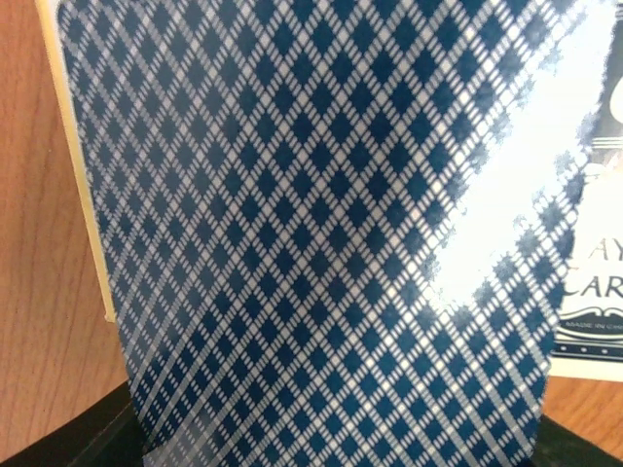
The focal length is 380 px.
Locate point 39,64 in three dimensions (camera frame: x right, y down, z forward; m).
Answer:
(-0.065, -0.041, 0.091)

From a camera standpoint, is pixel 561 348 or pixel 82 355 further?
pixel 82 355

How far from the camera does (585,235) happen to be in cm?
6.1

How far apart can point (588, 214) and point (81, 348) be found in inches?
5.31

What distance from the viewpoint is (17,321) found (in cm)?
12.0

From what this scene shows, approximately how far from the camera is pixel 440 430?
0.166ft

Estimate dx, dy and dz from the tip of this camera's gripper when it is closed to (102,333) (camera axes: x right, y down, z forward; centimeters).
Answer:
(-6.3, -0.5, 1.9)

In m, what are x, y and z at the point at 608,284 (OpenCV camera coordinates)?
(0.050, 0.008, 0.063)

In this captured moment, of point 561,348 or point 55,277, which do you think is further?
point 55,277

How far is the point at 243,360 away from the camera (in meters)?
0.054

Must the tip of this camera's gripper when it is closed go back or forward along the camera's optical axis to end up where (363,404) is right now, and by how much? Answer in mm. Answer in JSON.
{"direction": "back", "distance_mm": 44}

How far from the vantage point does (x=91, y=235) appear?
0.337ft

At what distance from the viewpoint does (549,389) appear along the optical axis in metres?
0.093

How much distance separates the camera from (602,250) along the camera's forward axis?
0.202 feet

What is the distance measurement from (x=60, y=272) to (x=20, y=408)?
0.062 meters

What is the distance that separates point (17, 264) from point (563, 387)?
15.3cm

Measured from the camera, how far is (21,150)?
0.100m

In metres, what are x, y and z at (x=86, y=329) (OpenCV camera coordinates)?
(-0.068, 0.029, 0.115)

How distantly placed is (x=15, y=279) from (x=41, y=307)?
1.1 centimetres

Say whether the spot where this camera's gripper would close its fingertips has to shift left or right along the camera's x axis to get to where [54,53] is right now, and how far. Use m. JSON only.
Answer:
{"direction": "left", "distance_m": 0.059}

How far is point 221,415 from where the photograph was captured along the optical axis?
0.056 m

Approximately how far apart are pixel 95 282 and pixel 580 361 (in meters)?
0.118

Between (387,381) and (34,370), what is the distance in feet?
0.421

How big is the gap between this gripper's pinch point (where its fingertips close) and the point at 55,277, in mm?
80
